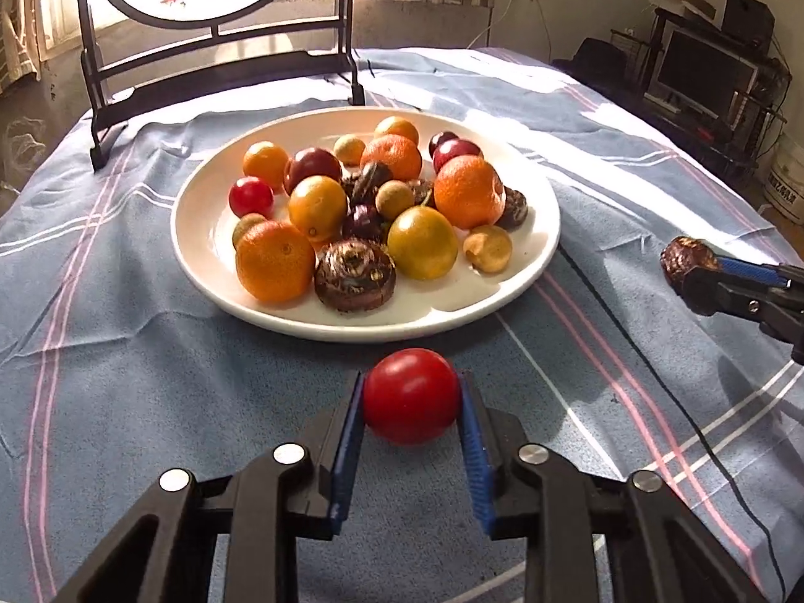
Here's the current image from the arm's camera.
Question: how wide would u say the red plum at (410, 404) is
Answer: Width-wise, the red plum at (410, 404) comes in at 2.8 centimetres.

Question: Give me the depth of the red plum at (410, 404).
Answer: From the lens, the red plum at (410, 404) is about 10.1 centimetres away.

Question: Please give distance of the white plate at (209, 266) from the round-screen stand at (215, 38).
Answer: The segment joining the white plate at (209, 266) and the round-screen stand at (215, 38) has a length of 36.4 centimetres.

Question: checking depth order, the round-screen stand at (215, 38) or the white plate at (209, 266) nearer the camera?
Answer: Between the round-screen stand at (215, 38) and the white plate at (209, 266), the one closer to the camera is the white plate.

